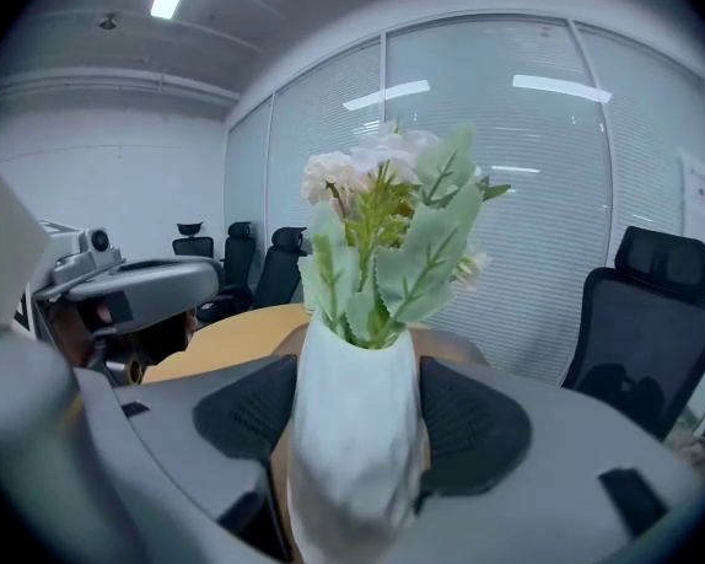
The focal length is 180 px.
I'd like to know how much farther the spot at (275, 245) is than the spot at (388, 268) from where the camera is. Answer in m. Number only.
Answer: 1.188
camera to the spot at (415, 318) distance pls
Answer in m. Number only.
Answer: 0.080
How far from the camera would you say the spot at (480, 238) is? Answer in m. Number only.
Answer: 0.674
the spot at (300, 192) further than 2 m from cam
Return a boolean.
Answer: False
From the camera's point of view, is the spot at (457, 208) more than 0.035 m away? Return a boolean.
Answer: True
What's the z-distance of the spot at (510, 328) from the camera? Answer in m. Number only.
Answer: 0.671
